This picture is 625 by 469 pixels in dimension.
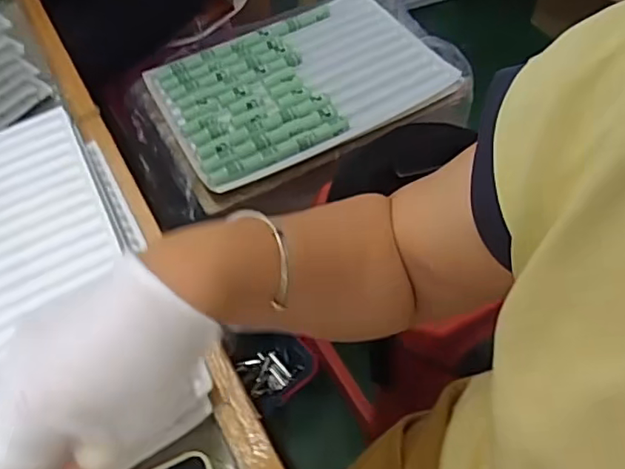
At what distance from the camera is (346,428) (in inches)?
47.33

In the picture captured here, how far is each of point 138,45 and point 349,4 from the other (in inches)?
16.56

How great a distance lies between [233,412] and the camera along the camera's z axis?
44.5 cm

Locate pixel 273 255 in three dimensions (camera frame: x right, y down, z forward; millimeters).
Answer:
(-21, 11, 302)

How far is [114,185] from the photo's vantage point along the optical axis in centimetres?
58.0

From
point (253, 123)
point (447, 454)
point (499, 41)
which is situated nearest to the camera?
point (447, 454)

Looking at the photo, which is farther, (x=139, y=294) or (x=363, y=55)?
(x=363, y=55)

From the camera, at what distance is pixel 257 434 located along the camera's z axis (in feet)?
1.429

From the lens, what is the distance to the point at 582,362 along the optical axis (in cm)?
23.9

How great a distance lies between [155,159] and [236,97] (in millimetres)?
191

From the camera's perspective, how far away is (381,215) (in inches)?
14.78

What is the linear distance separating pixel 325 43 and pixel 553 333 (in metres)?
0.864

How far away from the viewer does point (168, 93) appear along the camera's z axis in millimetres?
962

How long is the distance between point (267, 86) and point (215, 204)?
236 millimetres

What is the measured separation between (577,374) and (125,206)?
44.6 cm

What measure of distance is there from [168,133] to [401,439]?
63.6cm

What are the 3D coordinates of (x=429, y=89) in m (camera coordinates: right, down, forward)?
(0.189, -0.234, 0.919)

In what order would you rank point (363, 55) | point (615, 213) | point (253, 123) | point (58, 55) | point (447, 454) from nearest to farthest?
point (615, 213), point (447, 454), point (58, 55), point (253, 123), point (363, 55)

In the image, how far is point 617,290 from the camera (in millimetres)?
226

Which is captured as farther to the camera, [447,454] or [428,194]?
[447,454]

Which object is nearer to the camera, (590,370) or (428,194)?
(590,370)

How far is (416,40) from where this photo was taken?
1.012 meters

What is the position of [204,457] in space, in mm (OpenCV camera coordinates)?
(-81, 168, 435)
